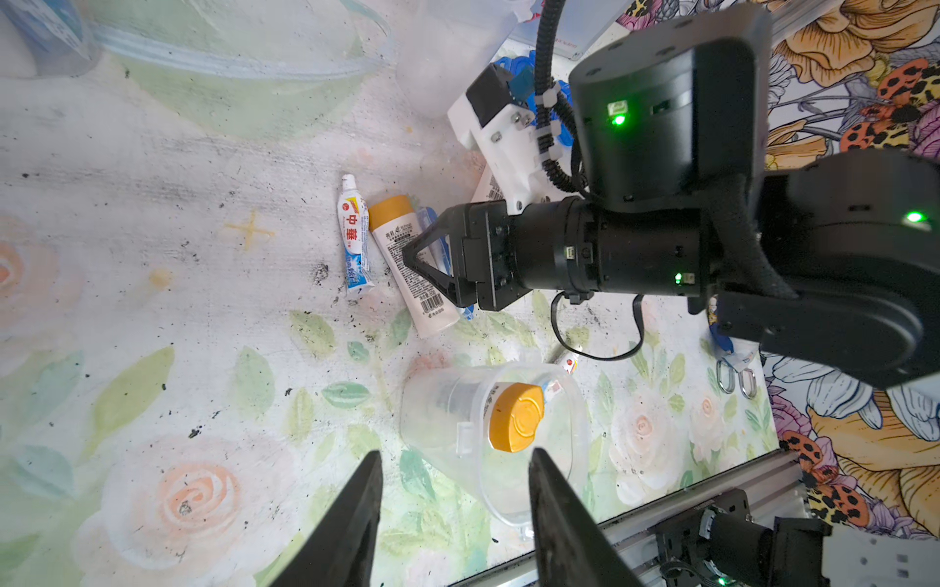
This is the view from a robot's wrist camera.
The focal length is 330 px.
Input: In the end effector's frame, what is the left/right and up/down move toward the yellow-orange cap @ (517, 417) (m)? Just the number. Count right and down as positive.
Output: (+0.034, +0.064)
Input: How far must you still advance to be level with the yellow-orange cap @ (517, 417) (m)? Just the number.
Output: 0.077
